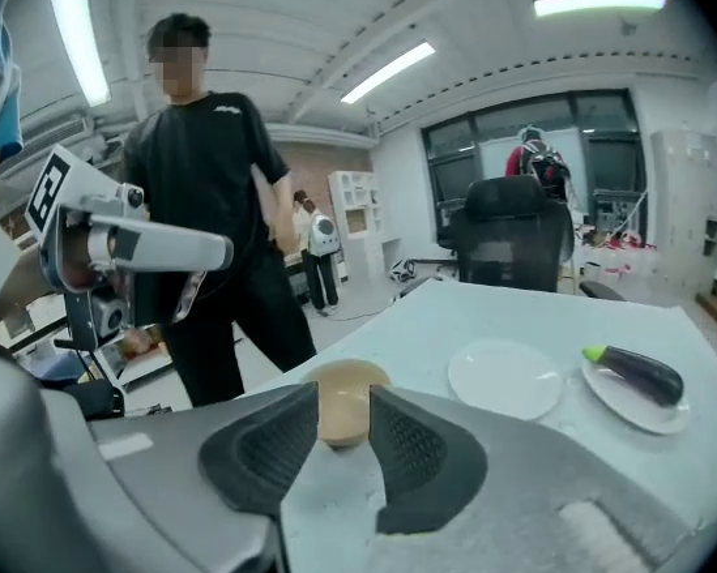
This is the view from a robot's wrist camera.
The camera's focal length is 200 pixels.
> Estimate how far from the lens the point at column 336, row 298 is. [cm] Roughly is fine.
That's 255 cm.
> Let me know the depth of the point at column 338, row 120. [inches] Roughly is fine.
That's 109 in.
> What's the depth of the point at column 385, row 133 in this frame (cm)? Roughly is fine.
About 321 cm.
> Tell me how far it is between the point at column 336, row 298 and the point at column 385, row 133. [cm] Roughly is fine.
My estimate is 324 cm.
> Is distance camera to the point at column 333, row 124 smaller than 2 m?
no
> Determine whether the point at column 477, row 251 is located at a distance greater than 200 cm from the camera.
no
